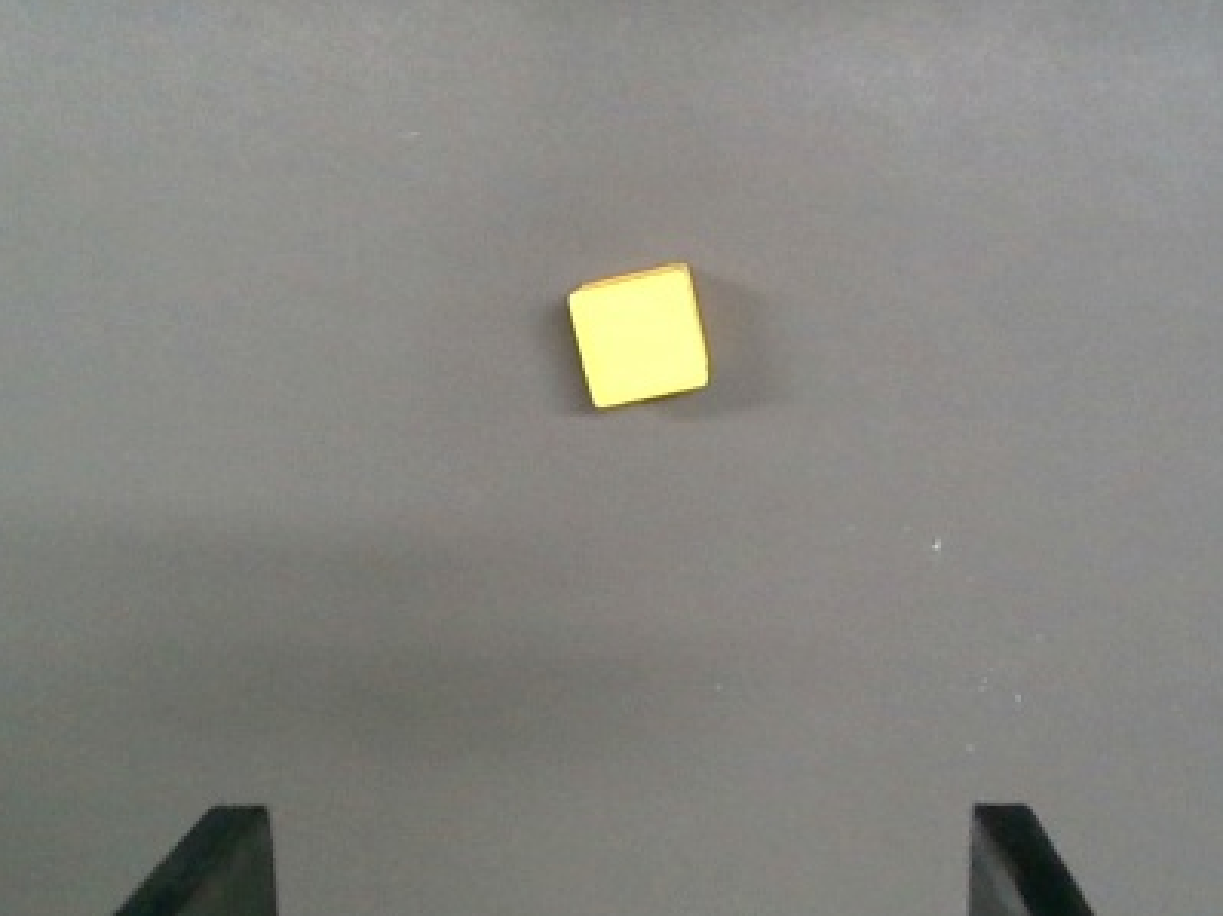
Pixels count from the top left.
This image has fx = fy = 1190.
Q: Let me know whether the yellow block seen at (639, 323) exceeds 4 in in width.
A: No.
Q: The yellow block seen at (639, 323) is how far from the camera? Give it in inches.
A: About 19.6 in.
